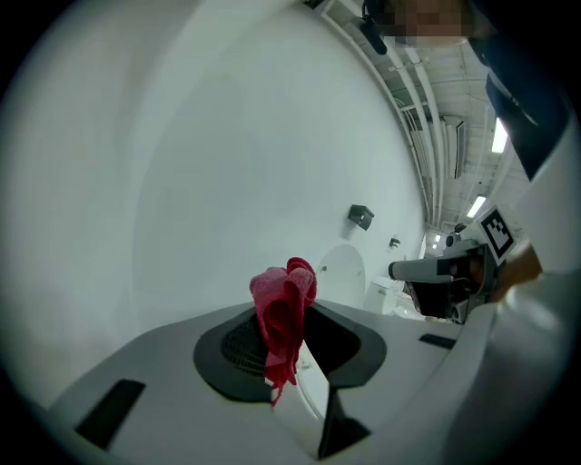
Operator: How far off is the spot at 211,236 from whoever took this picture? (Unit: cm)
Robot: Around 47.1 centimetres.
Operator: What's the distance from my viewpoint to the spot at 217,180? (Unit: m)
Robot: Somewhere near 0.443 metres.
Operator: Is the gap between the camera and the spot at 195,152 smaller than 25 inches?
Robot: yep
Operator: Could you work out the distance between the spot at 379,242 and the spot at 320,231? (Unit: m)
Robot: Just about 0.869 metres.
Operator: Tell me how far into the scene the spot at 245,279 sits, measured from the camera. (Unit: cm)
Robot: The depth is 57.9 centimetres.
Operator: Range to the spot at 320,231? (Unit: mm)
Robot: I'd say 758 millimetres.
